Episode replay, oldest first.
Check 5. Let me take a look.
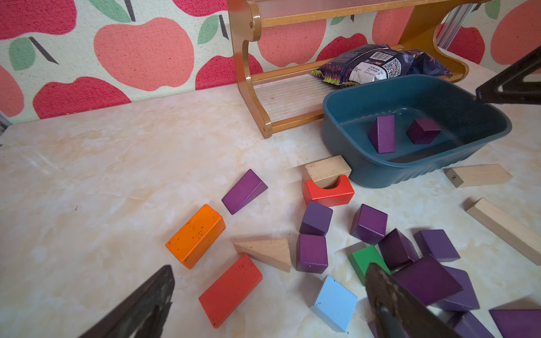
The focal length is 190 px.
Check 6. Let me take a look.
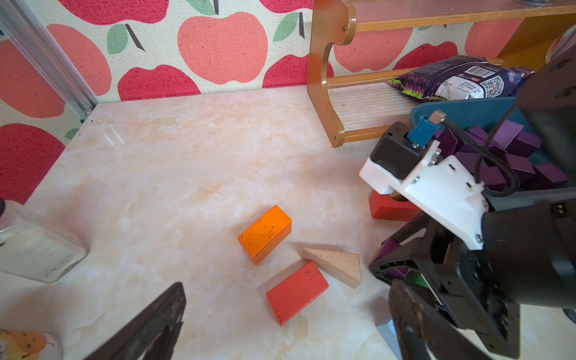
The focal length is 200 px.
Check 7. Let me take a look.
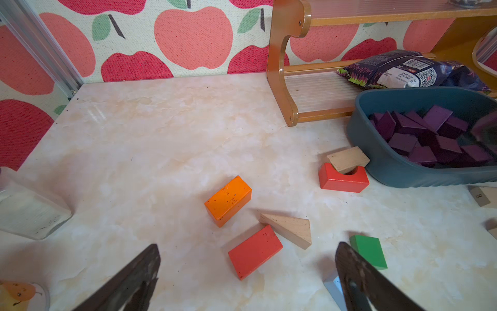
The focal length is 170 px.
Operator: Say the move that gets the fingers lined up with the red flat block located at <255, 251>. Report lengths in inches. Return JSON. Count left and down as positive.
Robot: {"left_in": -0.5, "down_in": 4.0}
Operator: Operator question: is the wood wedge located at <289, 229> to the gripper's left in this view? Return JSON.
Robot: {"answer": false}
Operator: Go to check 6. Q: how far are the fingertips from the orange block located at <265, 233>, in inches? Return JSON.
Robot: {"answer_in": 5.3}
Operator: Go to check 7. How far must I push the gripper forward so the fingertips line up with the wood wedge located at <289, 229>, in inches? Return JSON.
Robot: {"answer_in": 3.3}
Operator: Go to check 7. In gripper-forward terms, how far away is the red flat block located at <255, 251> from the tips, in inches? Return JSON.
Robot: {"answer_in": 2.8}
